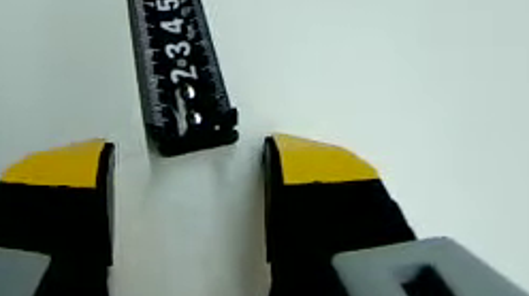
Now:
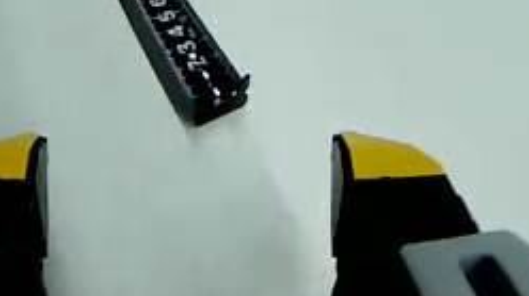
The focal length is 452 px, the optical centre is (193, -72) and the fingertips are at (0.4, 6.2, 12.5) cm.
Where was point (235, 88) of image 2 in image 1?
[220, 120]
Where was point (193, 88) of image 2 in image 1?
[165, 108]
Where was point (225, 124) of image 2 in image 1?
[201, 159]
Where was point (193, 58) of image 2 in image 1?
[181, 66]
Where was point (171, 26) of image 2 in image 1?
[169, 18]
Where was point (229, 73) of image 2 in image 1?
[218, 97]
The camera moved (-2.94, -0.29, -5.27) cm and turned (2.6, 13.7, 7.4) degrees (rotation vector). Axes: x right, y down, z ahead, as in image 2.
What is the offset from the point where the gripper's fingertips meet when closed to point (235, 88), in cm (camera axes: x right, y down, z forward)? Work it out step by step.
Match in image 1: (220, 120)
Lens distortion: large, but it has little effect on this depth
With the camera's turn undone = (220, 120) rotated by (-2.6, -13.7, -7.4) degrees = (138, 148)
Parallax in x = 138 - 235 = -97 px
Pixels from centre = 138 - 193 = -55 px
Depth = (focal length * move right - pixels from centre * move ahead) / parallax = (452 * (-2.94) - (-55) * (-5.27)) / (-97) = (-1328.88 - 289.85) / (-97) = -1618.73 / (-97) = 16.7 cm
Right of the camera: about 1.6 cm
Down from the camera: about 6.2 cm
From the fingertips = (right, down, depth) - fingertips = (1.6, 6.2, 16.7) - (0.4, 6.2, 12.5) = (1.2, 0.0, 4.2) cm
Between the fingers? no
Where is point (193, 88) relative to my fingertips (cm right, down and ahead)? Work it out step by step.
Match in image 1: (165, 108)
Lens distortion: small
With the camera's turn undone = (165, 108) rotated by (-2.6, -13.7, -7.4) degrees = (78, 149)
Parallax in x = 78 - 193 = -115 px
Pixels from centre = 78 - 193 = -115 px
Depth = (focal length * move right - pixels from centre * move ahead) / parallax = (452 * (-2.94) - (-115) * (-5.27)) / (-115) = (-1328.88 - 606.05) / (-115) = -1934.93 / (-115) = 16.8 cm
Right of the camera: about 0.0 cm
Down from the camera: about 6.3 cm
From the fingertips = (right, down, depth) - fingertips = (0.0, 6.3, 16.8) - (0.4, 6.2, 12.5) = (-0.4, 0.1, 4.3) cm
Between the fingers? no
